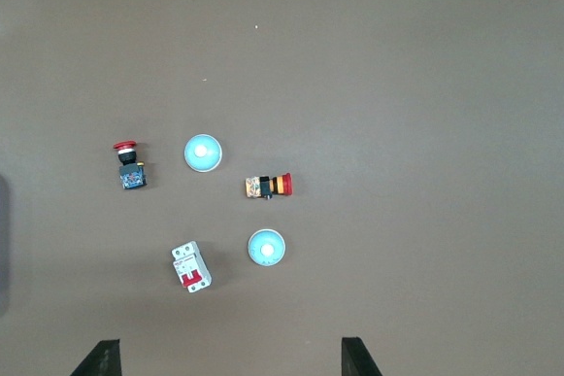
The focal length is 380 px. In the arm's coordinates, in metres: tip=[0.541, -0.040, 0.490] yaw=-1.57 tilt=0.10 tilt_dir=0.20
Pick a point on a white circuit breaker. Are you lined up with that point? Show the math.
White circuit breaker: at (189, 265)
Going straight down, the gripper lands at: (252, 239)
Error right in the image: about -0.099 m
Error up in the image: about -0.036 m
Image right, in the arm's axes = (cos(yaw), sin(yaw)) = (cos(-1.57), sin(-1.57)) = (0.001, -1.000)
Image up, in the arm's axes = (-sin(yaw), cos(yaw)) = (1.000, 0.001)
Move = error right * image right + error up * image up = -0.099 * (0.001, -1.000) + (-0.036) * (1.000, 0.001) = (-0.036, 0.099) m
Target = tip + move = (0.541, -0.040) + (-0.036, 0.099) = (0.505, 0.059) m
Distance to move = sqrt((-0.036)^2 + 0.099^2) = 0.105 m
Lined up (within 0.02 m)? 0.105 >= 0.02, so no
